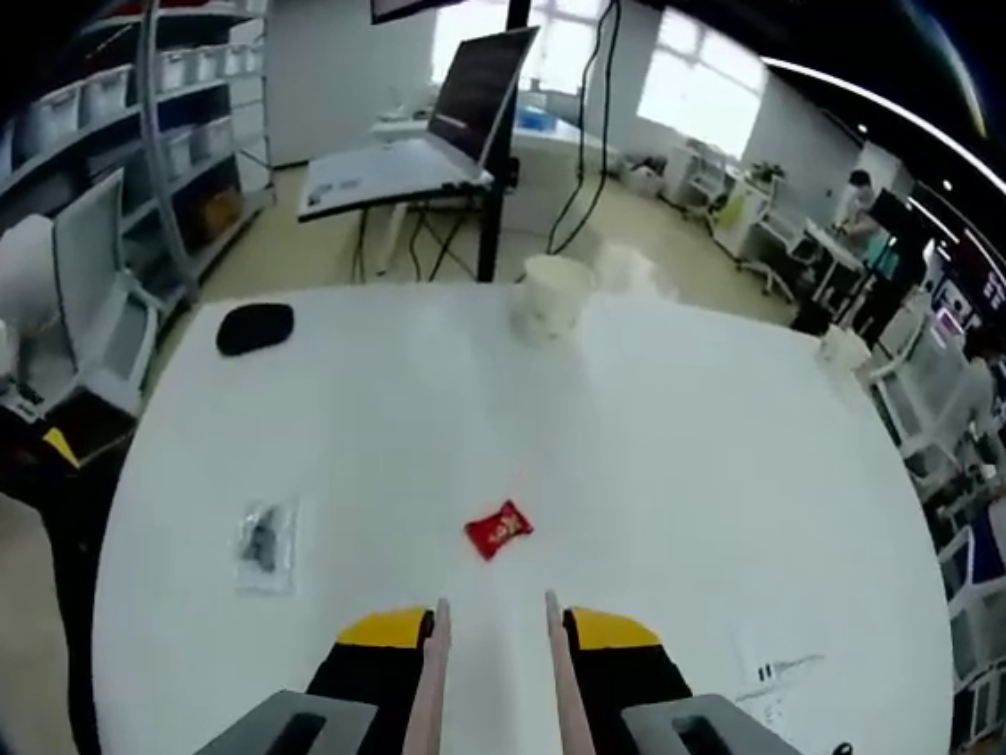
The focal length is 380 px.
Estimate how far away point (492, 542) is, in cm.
25.9
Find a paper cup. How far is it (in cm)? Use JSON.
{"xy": [554, 292], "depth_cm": 33.5}
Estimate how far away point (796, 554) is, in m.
0.287
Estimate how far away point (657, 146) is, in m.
3.309
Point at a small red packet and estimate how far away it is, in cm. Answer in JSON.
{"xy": [495, 529], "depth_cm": 26.3}
